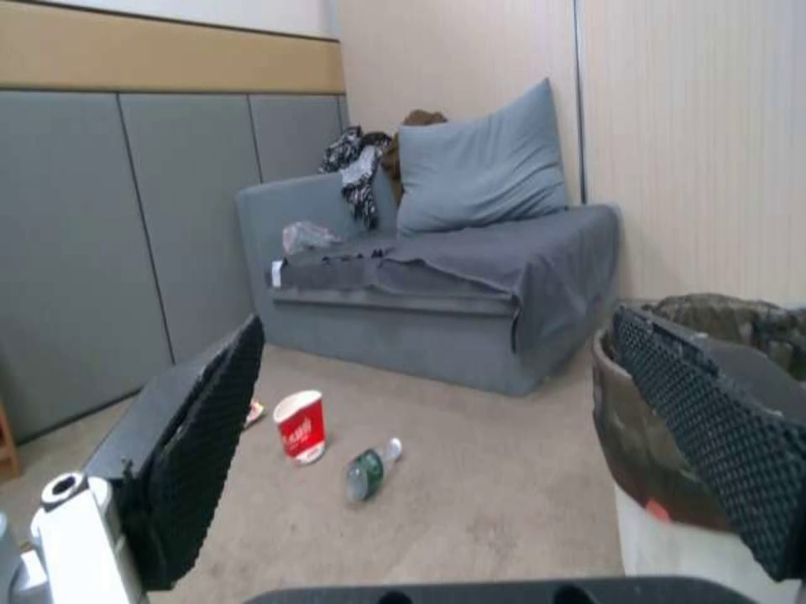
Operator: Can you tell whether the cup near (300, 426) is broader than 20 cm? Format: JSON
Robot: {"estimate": false}
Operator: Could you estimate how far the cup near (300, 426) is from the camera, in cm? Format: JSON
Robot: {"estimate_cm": 90.1}
